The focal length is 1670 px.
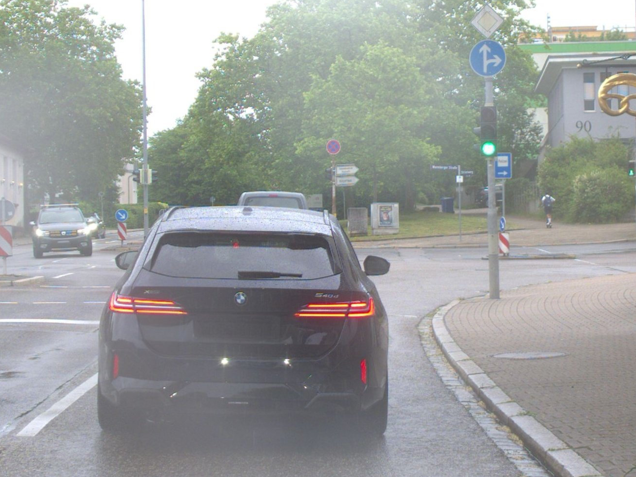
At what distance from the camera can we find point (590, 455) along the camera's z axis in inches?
392

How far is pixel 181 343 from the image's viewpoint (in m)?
9.84

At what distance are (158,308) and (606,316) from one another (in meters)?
12.3

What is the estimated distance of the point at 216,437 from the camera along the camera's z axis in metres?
9.94

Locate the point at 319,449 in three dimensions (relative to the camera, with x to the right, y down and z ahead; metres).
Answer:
(0.01, 1.24, 9.90)

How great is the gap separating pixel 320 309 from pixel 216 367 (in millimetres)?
701

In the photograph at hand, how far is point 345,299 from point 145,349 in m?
1.23

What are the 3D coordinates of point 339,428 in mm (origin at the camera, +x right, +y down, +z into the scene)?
(127, 1115, 9870)

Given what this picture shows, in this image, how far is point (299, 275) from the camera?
10012mm

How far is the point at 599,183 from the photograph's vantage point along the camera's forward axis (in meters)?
75.1

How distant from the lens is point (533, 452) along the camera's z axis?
34.2 feet

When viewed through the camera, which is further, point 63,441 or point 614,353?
point 614,353

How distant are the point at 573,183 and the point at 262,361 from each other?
2805 inches

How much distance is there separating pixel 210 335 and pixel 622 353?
6.74 meters

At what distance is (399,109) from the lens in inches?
3012

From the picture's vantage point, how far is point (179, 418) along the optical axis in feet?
32.6

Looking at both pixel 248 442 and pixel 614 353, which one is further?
pixel 614 353

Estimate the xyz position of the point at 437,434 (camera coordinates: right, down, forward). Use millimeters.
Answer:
(706, 1155, 9911)

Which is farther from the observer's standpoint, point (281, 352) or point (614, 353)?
point (614, 353)

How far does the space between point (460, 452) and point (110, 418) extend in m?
2.10

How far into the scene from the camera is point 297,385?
991 centimetres
